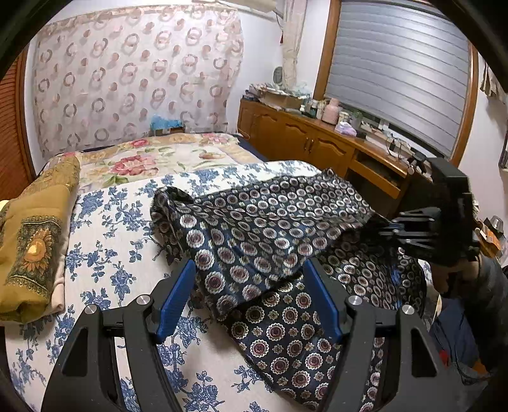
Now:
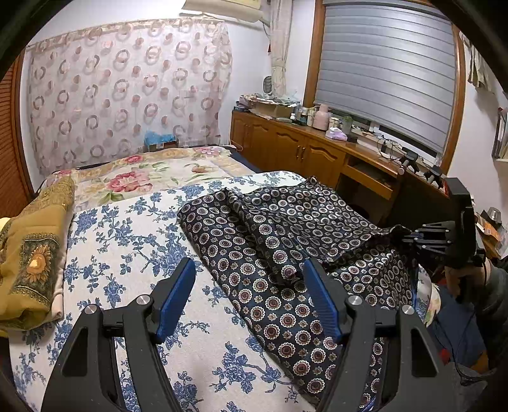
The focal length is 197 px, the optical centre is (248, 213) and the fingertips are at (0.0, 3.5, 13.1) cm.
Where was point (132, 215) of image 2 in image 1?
[142, 198]
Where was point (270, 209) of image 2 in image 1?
[288, 197]
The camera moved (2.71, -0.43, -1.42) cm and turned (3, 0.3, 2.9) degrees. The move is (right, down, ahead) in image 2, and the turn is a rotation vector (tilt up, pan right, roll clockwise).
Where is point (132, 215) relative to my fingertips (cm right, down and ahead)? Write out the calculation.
Match in image 1: (142, 198)
Lens distortion: too large to triangulate
Estimated depth ≈ 29.0 cm
Right of the camera ≈ -19.6 cm
Down from the camera ≈ 0.4 cm
Offset = (right, down, depth) - fingertips = (-19.6, 0.4, 29.0) - (0.0, 3.5, 13.1) = (-19.6, -3.1, 15.9) cm
Between the fingers? no
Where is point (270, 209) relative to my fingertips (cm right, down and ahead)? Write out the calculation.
Match in image 1: (288, 197)
Lens distortion: too large to triangulate
Estimated depth ≈ 33.9 cm
Right of the camera = (x - centre x) * depth / focal length = (270 - 248) * 33.9 / 197 = 3.8 cm
Down from the camera = (y - centre y) * depth / focal length = (209 - 213) * 33.9 / 197 = -0.7 cm
Offset = (right, down, depth) - fingertips = (3.8, -0.7, 33.9) - (0.0, 3.5, 13.1) = (3.8, -4.2, 20.8) cm
Between the fingers? no
